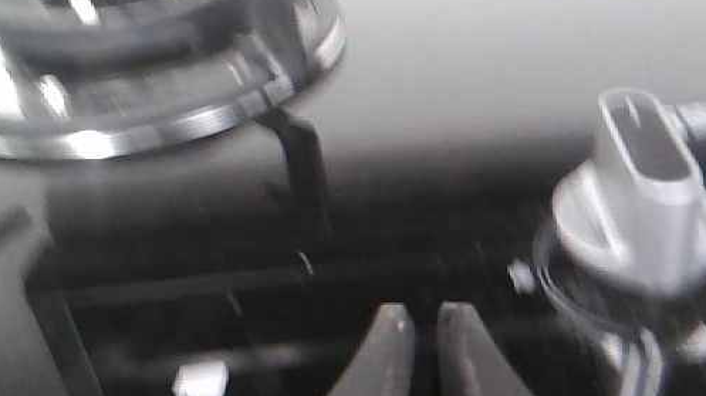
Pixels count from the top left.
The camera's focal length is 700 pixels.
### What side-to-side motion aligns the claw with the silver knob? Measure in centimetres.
right by 5.2 cm

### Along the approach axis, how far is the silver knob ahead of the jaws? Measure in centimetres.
5.4 cm

